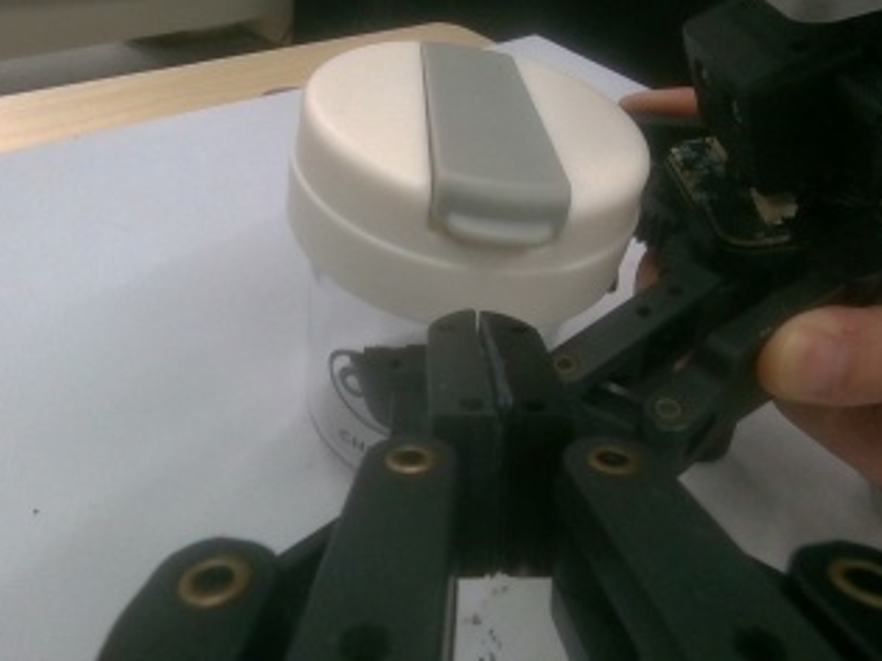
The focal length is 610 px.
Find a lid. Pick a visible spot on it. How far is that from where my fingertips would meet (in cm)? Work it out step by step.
Where the fingertips would meet: pixel (469, 365), depth ~ 11.4 cm
Lid: pixel (385, 200), depth ~ 11.5 cm
Forward = object depth - fingertip depth = 11.5 - 11.4 = 0.1 cm
Right of the fingertips ~ -1.6 cm
Down from the fingertips ~ -3.1 cm
Total distance = sqrt(forward**2 + right**2 + down**2) = sqrt(0.1**2 + (-1.6)**2 + (-3.1)**2) = 3.5 cm
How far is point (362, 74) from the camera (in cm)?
14.0
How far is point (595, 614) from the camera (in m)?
0.069
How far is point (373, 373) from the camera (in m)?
0.118
